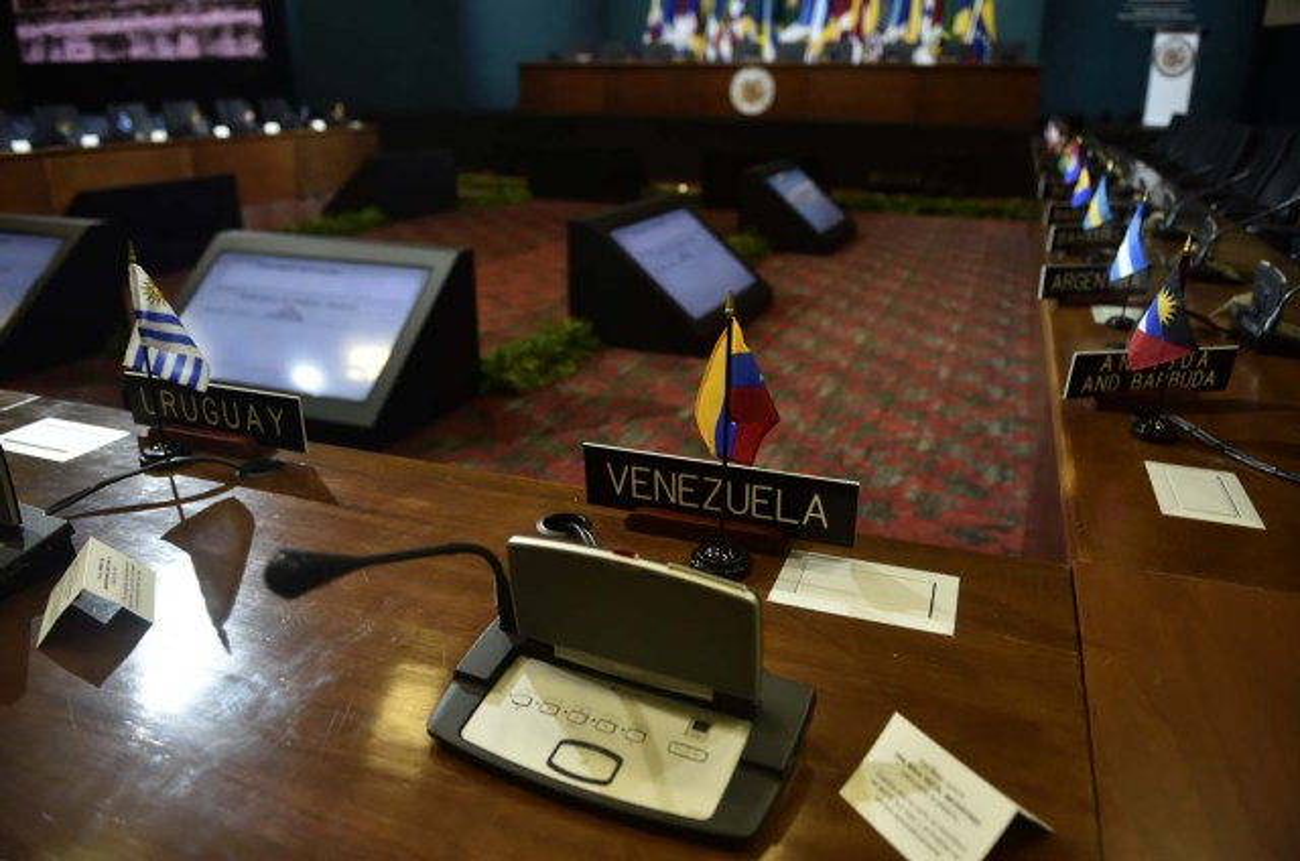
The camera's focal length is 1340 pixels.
(1) How far does the white paper at pixel (868, 591) sit from the computer monitor at pixel (338, 327)?
Solution: 1.45 m
(2) What width must the gripper clear to close on the folded paper card at pixel (100, 587)?
Solution: 0.11 m
(3) Guess the length of the white paper at pixel (868, 591).
Solution: 0.18 m
(4) What's the real length of the name plate at pixel (722, 492), longest dimension?
Solution: 0.28 m
(5) How far away from the viewer does the computer monitor at pixel (338, 327) sit?
Solution: 2.48 m
(6) depth check: the name plate at pixel (722, 492) vs the gooseneck microphone at pixel (338, 565), which is farther
Solution: the name plate
